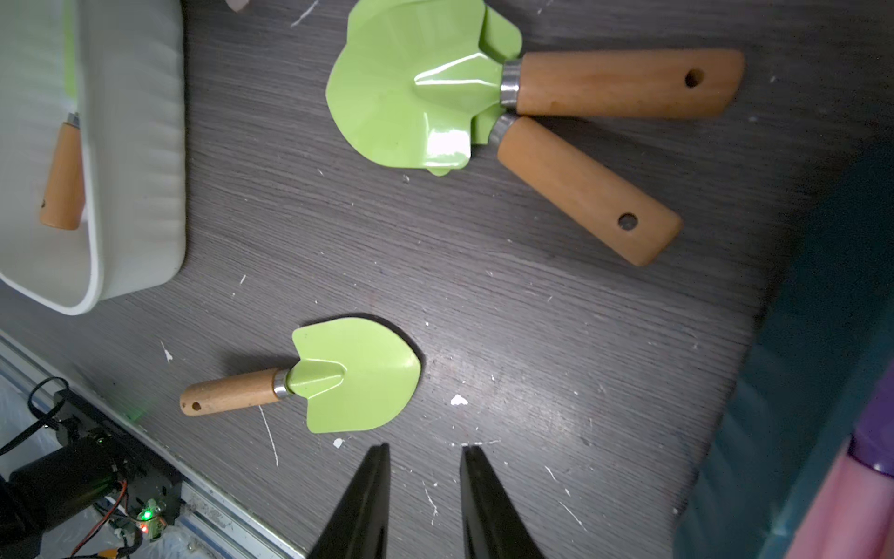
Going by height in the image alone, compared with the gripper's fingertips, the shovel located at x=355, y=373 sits higher.
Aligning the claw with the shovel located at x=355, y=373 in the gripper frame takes 5cm left and 6cm down.
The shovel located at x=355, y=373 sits 13cm from the gripper's fingertips.
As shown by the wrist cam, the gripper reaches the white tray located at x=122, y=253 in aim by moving up.
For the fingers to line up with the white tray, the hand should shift 21cm left.
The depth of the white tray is 21cm.
